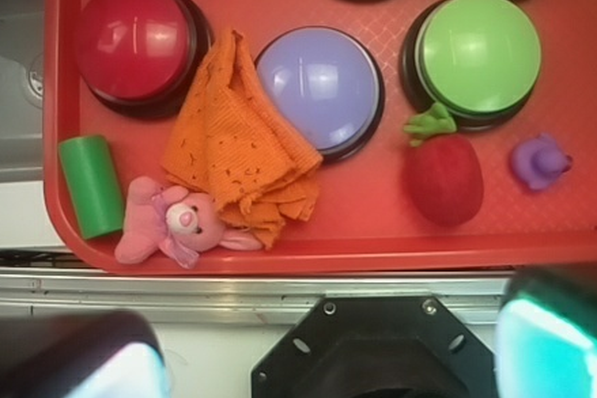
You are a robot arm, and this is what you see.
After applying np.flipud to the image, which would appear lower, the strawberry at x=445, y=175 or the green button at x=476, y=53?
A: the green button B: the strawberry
A
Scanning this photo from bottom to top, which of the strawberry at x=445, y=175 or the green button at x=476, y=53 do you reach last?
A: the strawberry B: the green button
B
